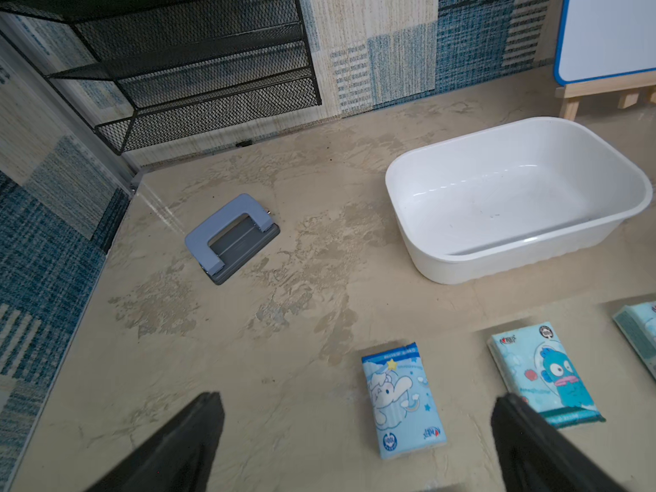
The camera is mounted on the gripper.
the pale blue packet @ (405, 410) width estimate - 1.9 inches
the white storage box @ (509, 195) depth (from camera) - 14.2 inches
